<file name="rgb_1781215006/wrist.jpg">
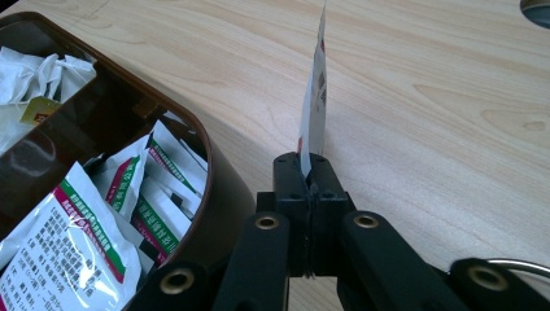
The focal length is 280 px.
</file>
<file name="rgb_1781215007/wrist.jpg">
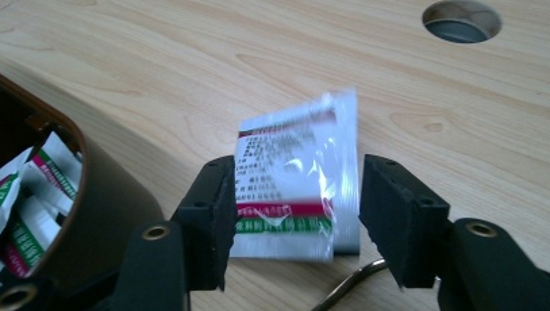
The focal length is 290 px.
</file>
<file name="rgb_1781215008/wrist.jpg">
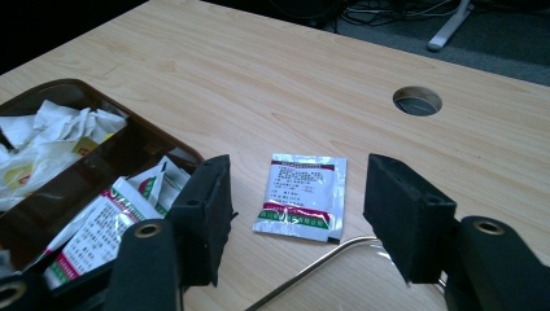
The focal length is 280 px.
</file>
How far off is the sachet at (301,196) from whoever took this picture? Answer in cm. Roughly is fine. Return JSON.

{"estimate_cm": 24}

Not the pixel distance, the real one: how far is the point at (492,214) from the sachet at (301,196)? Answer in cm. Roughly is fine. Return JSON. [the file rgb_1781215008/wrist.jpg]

{"estimate_cm": 15}

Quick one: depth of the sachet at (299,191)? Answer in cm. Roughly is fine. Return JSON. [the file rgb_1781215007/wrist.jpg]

{"estimate_cm": 15}

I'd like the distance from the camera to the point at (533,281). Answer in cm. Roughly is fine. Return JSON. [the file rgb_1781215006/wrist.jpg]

{"estimate_cm": 12}

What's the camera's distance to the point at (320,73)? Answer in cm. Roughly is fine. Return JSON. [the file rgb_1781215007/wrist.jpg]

{"estimate_cm": 19}

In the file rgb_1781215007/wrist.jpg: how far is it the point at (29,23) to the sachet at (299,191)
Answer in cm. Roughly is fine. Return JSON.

{"estimate_cm": 31}

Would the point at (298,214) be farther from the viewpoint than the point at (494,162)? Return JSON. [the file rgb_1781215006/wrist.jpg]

{"estimate": false}

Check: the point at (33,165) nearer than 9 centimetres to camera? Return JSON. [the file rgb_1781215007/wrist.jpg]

{"estimate": false}

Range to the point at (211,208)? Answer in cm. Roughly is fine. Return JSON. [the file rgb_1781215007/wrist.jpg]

{"estimate_cm": 7}

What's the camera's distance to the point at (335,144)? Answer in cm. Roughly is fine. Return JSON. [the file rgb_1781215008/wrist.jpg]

{"estimate_cm": 28}

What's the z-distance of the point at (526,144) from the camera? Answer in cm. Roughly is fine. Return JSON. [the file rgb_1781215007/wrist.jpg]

{"estimate_cm": 15}

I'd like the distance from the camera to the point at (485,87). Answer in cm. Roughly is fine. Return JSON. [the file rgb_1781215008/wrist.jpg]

{"estimate_cm": 31}

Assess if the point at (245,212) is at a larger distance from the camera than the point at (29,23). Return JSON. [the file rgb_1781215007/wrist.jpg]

{"estimate": false}

